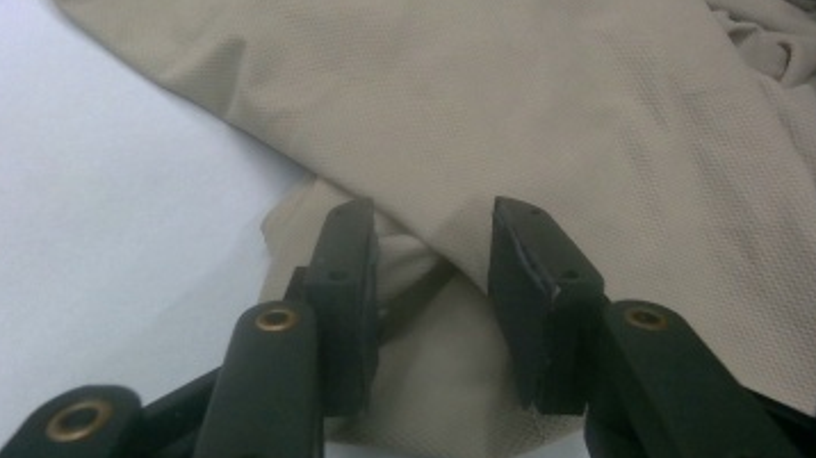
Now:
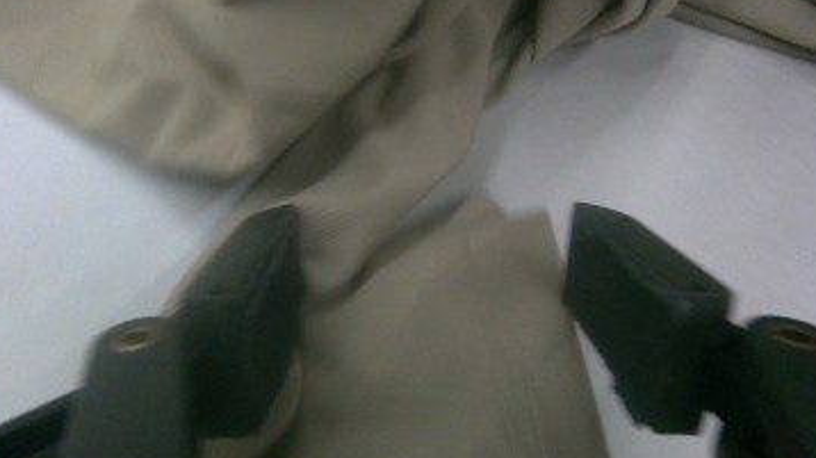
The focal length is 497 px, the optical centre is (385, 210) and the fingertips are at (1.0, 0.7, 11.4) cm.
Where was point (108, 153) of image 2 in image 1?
[185, 105]
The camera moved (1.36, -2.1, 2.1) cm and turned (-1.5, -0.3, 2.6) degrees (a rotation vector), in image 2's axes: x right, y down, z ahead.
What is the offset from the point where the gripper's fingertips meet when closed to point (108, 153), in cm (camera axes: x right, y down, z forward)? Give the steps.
Same point in image 1: (185, 105)
Lens distortion: small
Corrected for the turn = (185, 105) rotated by (1.5, 0.3, -2.6) degrees = (182, 101)
Parallax in x = 182 - 108 = 74 px
Pixels from centre = 182 - 385 = -203 px
Depth = (focal length * move right - pixels from centre * move ahead) / parallax = (497 * 1.36 - (-203) * 2.1) / 74 = (675.92 - (-426.3)) / 74 = 1102.22 / 74 = 14.9 cm
Right of the camera = (x - centre x) * depth / focal length = (108 - 385) * 14.9 / 497 = -8.3 cm
Down from the camera = (y - centre y) * depth / focal length = (153 - 210) * 14.9 / 497 = -1.7 cm
Offset = (right, down, depth) - fingertips = (-8.3, -1.7, 14.9) - (1.0, 0.7, 11.4) = (-9.3, -2.4, 3.5) cm
Between the fingers? no
